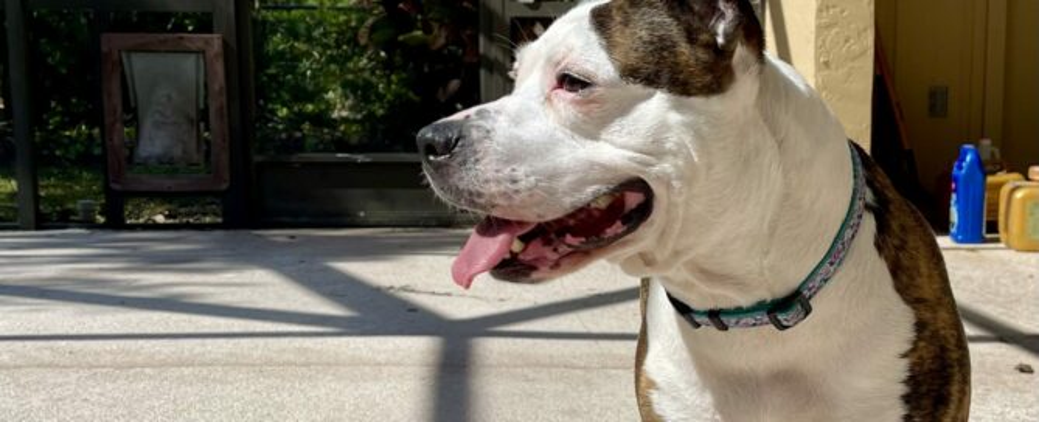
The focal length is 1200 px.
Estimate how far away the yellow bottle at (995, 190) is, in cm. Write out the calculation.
Endpoints: (1019, 172), (986, 220)
True span ~ 35.2 cm
Apparent span = sqrt((1019 - 986)**2 + (220 - 172)**2) = 58 px
Depth = focal length * true span / apparent span = 1200 * 35.2 / 58 = 728.3 cm
